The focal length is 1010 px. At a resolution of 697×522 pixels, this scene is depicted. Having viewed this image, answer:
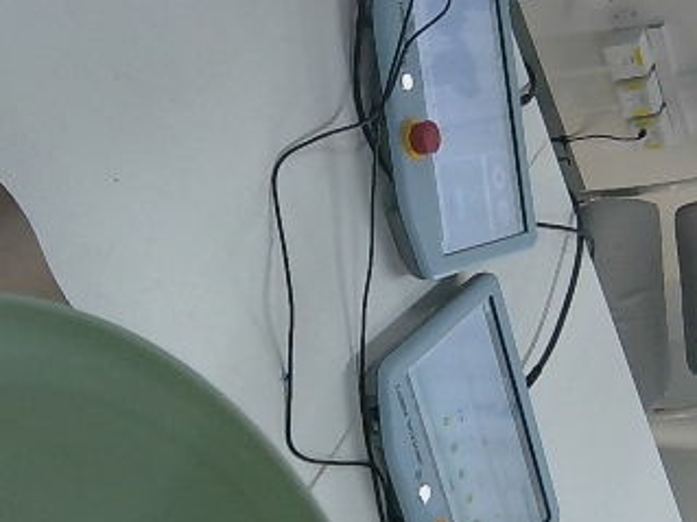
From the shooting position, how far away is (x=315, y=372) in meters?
0.811

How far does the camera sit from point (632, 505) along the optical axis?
1.299 meters

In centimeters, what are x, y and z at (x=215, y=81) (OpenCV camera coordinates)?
(-9.6, -12.9, 73.9)

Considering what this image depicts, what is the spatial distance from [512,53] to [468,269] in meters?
0.243

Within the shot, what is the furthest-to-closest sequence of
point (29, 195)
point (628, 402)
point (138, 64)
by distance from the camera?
point (628, 402)
point (138, 64)
point (29, 195)

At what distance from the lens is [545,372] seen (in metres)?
1.121

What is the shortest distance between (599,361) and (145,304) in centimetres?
71.9

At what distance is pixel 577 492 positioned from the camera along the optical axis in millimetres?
1178

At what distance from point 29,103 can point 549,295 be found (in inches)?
26.61

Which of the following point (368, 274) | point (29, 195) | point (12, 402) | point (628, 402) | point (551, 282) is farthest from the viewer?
point (628, 402)

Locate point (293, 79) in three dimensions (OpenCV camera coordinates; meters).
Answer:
(-0.043, -0.142, 0.807)

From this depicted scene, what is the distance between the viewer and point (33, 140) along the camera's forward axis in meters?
0.614

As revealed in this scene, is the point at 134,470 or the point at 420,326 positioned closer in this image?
the point at 134,470

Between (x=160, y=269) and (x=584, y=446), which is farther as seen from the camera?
(x=584, y=446)

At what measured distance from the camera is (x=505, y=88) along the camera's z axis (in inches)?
40.11

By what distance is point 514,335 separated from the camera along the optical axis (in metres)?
0.999

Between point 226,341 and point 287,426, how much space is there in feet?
0.311

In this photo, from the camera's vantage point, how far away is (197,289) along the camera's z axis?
715 mm

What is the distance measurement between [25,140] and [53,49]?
6.2 centimetres

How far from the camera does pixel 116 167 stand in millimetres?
664

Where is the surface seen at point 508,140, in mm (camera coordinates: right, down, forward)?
(159, -119, 1017)

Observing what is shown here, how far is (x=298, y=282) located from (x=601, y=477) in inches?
23.90

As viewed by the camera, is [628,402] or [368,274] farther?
[628,402]
